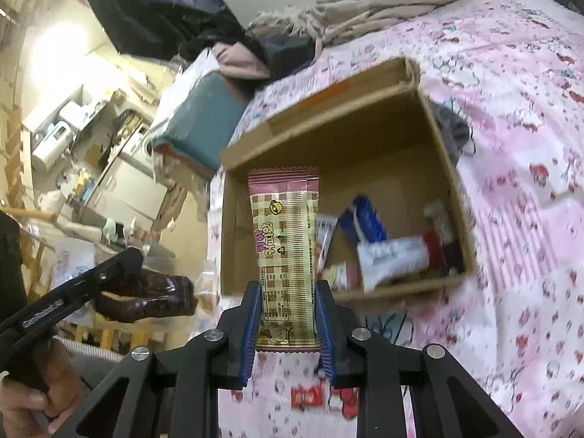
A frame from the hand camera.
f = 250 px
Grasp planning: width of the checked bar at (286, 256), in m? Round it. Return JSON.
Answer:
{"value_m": 0.03}
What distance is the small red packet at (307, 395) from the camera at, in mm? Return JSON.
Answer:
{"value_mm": 250}
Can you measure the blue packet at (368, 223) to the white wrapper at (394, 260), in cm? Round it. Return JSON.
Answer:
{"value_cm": 5}
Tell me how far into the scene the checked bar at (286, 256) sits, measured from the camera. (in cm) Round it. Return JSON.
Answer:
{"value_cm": 12}
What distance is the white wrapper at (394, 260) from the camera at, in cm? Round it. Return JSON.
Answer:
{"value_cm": 23}
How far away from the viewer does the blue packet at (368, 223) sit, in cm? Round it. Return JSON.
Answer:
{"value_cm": 25}
